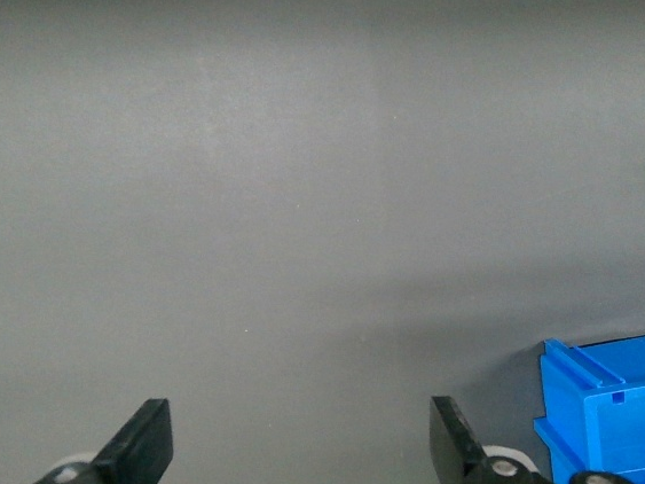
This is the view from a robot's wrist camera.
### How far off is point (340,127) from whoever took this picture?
~56.1 centimetres

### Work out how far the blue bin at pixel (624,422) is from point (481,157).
~42.0 centimetres

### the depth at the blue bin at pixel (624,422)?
~59.4 centimetres

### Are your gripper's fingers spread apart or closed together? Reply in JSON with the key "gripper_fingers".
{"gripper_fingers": "spread apart"}

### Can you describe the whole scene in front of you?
I'm looking at a mostly bare, plain grey surface with a few tiny light specks on it. A blue plastic container is partly in view at the lower right, casting a soft shadow. The two black fingers of my gripper show along the bottom edge.

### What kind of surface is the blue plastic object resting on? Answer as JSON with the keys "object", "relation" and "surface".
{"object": "blue plastic object", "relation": "on", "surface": "plain grey surface"}

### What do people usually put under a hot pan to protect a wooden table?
A trivet or heat-resistant mat

